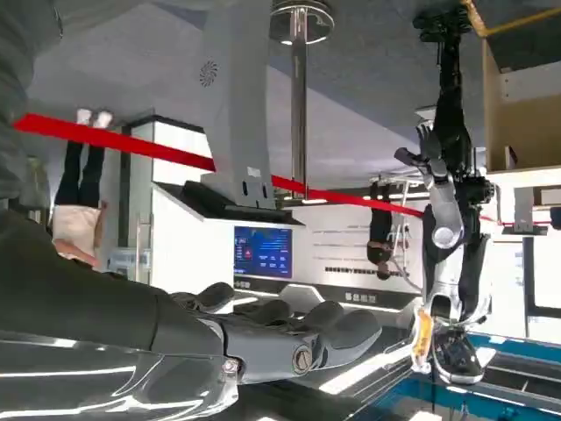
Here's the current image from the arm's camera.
- What's the distance from my viewpoint to the surface at (252, 151)? Answer in metres. Round it. Just the number.
= 1.3
- What's the distance from my viewpoint to the surface at (262, 22)? Answer in metres. Round it. Just the number.
= 1.4
- What's the distance from my viewpoint to the surface at (448, 295)? Answer in metres. Round it. Just the number.
= 1.5
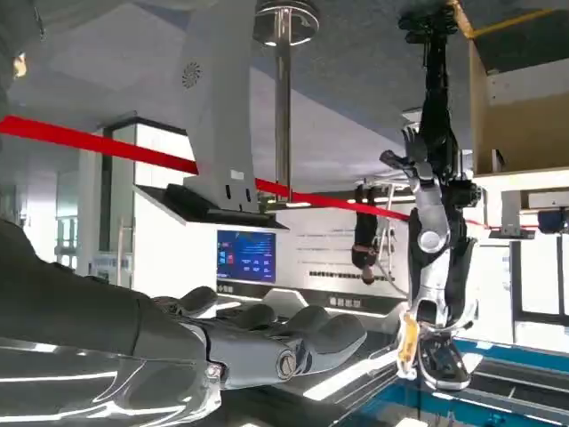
- What's the distance from my viewpoint to the surface at (122, 61)? Answer in metres. Round it. Just the number.
= 2.3
- What's the distance from my viewpoint to the surface at (548, 84)? Answer in metres. Round it. Just the number.
= 2.5
- What's the distance from my viewpoint to the surface at (157, 252)? Answer in metres. Round it. Just the number.
= 3.4
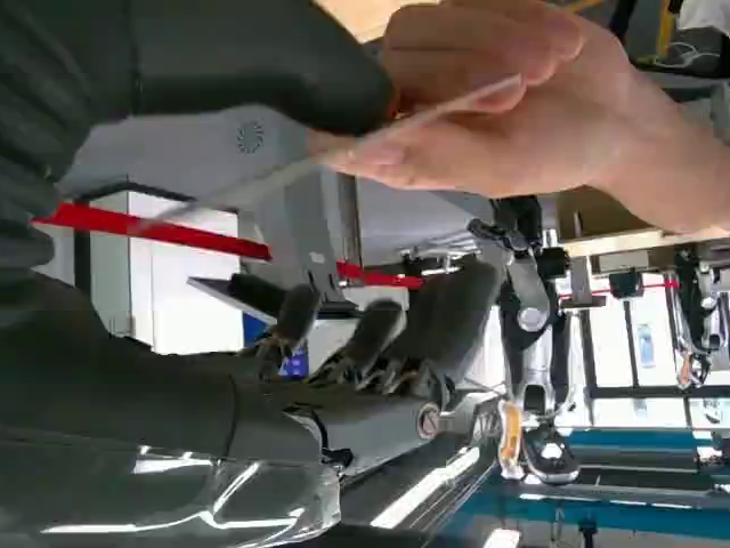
- What's the distance from my viewpoint to the surface at (591, 352)? Answer in metres. Round it. Just the number.
= 8.0
- What's the distance from my viewpoint to the surface at (311, 180)? Answer in metres. Round it. Just the number.
= 1.4
- What's the distance from my viewpoint to the surface at (164, 319)? Answer in metres. Round it. Just the number.
= 3.3
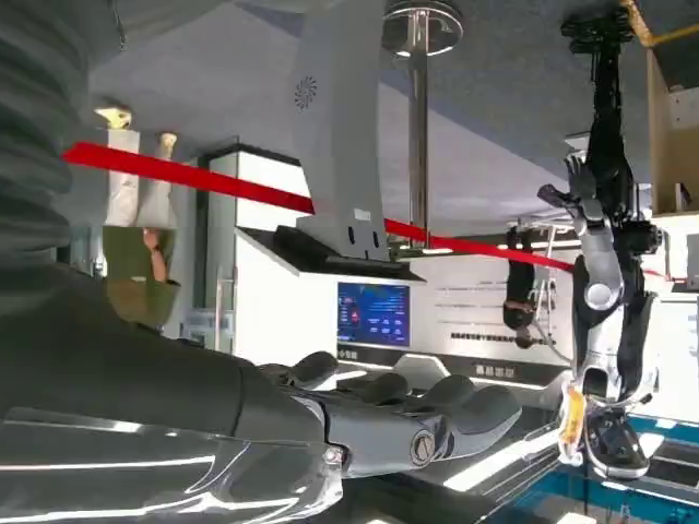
- What's the distance from my viewpoint to the surface at (251, 210)? Answer in metres. Round it. Just the number.
= 3.4
- What's the distance from my viewpoint to the surface at (339, 198)? Answer in metres. Round it. Just the number.
= 1.3
- What's the distance from my viewpoint to the surface at (682, 155)? Answer in metres. Round it. Just the number.
= 2.4
